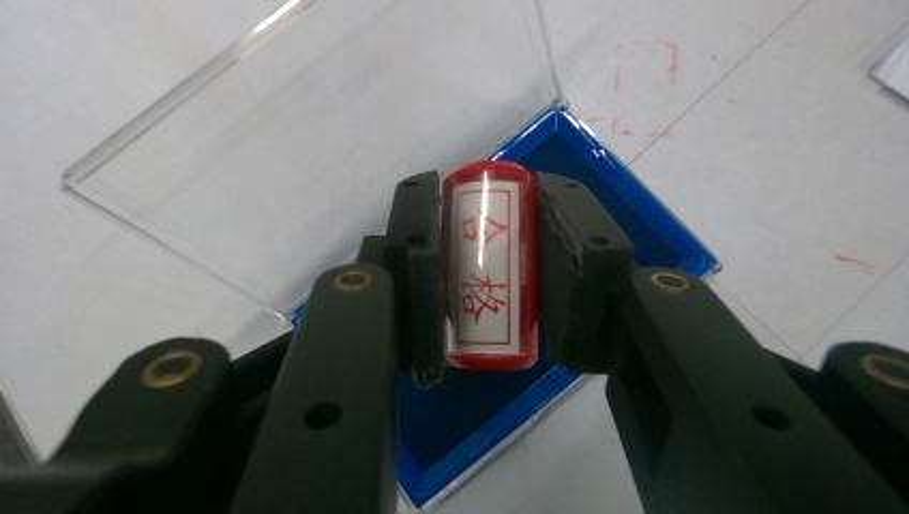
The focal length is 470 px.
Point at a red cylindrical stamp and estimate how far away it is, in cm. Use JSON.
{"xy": [487, 189], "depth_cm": 10.5}
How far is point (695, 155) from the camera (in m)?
0.183
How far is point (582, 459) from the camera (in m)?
0.166
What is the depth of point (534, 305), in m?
0.106
